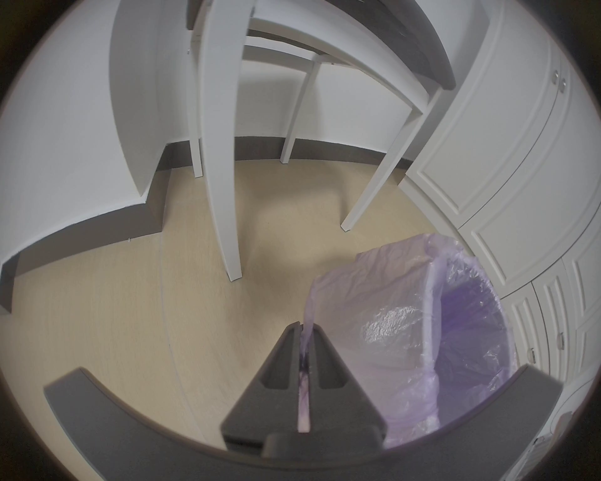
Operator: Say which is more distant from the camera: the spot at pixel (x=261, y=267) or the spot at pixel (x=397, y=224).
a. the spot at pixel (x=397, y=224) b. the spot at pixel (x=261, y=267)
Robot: a.
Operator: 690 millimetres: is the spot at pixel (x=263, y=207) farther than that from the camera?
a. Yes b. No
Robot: b.
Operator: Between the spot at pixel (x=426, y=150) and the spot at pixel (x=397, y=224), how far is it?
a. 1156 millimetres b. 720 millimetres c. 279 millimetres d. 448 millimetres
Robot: d.
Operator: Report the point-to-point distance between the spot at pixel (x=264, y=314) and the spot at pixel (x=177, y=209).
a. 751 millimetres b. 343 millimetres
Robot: b.
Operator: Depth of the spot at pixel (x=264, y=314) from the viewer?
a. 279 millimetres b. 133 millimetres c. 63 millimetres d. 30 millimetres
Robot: a.
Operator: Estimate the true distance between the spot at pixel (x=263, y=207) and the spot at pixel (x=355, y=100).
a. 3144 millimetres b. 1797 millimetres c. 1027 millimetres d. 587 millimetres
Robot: d.
